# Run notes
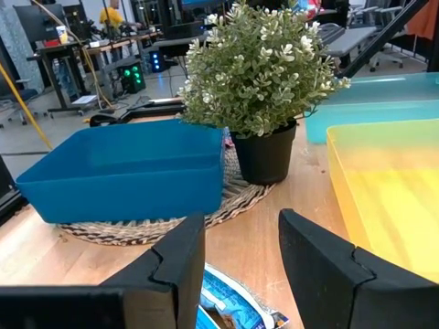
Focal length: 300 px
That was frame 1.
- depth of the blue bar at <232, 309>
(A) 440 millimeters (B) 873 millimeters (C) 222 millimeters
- C
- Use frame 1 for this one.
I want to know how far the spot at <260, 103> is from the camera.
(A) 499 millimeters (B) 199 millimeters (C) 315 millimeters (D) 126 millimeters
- C
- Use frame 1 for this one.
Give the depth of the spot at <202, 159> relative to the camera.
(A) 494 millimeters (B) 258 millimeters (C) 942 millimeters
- A
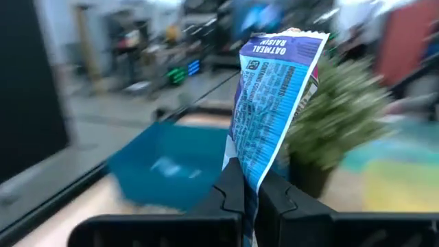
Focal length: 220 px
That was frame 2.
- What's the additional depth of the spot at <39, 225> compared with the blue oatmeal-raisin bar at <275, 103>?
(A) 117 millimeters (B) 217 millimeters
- B
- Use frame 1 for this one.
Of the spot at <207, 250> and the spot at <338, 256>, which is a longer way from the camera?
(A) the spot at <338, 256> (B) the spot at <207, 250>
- B
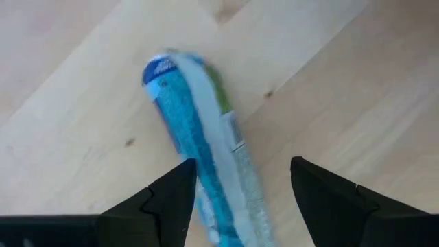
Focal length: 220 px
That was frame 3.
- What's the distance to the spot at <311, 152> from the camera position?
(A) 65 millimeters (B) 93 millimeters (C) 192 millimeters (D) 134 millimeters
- D
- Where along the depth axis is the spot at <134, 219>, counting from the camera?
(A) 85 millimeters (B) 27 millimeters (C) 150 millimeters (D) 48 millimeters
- D
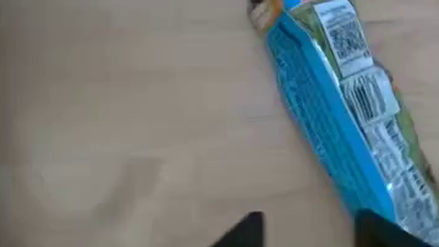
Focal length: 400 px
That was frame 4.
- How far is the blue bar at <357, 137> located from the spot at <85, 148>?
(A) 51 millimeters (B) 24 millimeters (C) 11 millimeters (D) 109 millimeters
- D
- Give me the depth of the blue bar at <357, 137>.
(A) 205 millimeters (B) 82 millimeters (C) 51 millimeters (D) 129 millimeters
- D
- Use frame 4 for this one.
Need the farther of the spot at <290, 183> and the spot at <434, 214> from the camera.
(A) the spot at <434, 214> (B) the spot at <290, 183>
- B
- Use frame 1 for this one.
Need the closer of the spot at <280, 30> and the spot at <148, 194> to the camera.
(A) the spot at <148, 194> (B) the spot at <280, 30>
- B
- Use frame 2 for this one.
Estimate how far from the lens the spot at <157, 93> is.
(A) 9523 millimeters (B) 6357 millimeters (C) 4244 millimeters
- C
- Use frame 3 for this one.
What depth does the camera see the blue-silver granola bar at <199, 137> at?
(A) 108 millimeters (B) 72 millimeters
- A
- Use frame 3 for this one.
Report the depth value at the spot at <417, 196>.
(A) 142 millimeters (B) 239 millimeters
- A
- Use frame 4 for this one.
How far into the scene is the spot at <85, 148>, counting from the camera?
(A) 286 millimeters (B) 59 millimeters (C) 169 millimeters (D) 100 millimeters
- C
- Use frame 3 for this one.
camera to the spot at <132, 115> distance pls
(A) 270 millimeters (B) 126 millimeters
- B
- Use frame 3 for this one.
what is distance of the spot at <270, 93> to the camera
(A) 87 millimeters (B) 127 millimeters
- B
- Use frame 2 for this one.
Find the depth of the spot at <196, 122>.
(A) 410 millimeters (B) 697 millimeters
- B
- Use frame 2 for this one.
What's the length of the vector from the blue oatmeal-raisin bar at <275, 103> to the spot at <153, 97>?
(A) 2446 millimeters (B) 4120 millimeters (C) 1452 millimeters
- B
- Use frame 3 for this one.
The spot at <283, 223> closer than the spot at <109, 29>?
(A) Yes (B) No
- B
